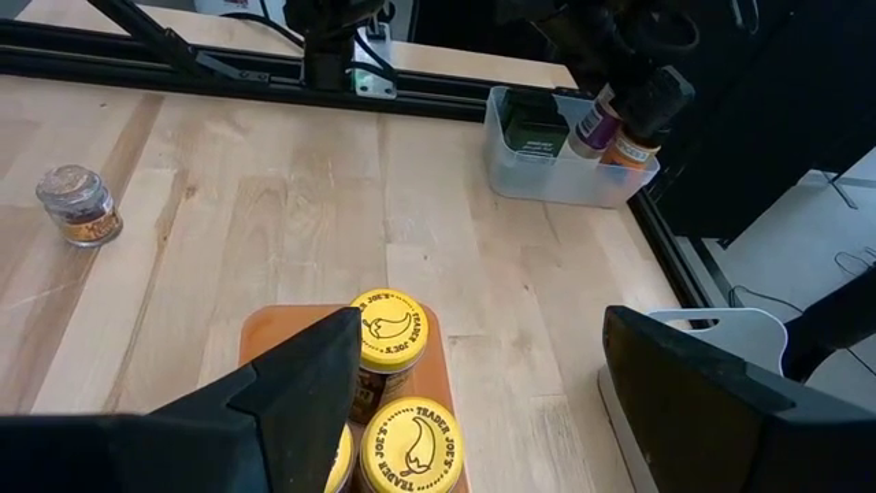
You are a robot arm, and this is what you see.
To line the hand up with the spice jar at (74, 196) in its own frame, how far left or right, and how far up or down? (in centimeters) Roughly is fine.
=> 28 centimeters left, 2 centimeters down.
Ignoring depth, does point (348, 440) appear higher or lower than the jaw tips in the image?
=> Lower.
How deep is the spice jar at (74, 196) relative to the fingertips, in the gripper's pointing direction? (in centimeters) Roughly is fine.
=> 22 centimeters.
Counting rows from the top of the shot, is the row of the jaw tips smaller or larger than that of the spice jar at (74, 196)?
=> Larger.
